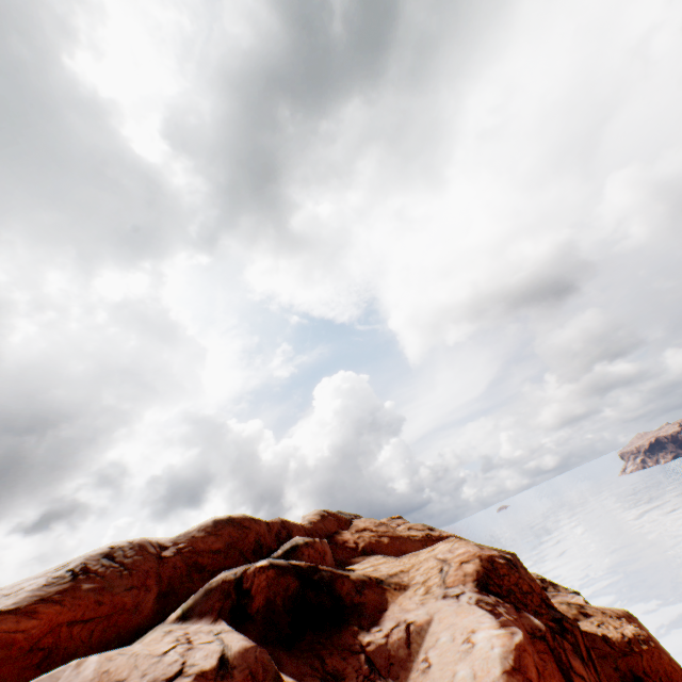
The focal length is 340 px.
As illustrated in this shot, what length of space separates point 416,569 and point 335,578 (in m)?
6.05

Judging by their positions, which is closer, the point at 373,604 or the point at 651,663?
the point at 373,604

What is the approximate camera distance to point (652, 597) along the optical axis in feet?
199

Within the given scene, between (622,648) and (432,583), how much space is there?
12729mm

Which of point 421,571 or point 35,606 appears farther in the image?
point 421,571

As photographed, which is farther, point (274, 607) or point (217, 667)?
point (274, 607)

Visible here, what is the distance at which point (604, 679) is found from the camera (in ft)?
58.3

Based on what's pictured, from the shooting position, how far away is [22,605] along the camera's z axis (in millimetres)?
16250

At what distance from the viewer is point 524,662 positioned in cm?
1293

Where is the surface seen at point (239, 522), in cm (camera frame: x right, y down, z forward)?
(-757, 1352, 2538)

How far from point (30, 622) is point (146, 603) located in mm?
5227

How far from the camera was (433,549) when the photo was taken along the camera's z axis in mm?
25547

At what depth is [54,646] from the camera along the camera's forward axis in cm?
1608

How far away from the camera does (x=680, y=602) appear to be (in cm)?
5538

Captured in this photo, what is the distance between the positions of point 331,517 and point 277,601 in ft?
57.2

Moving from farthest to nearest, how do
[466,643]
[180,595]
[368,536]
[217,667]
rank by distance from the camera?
[368,536]
[180,595]
[466,643]
[217,667]

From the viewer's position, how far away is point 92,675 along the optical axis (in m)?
12.6

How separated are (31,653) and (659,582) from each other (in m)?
94.7

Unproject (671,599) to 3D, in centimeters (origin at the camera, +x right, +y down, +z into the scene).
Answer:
(5564, 4346, 5734)

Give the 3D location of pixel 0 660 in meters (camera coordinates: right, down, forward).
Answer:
(-14.93, 14.00, 14.95)

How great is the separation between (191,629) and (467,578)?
1458cm

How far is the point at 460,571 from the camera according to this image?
20094 mm

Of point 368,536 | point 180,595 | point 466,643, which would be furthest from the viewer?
point 368,536
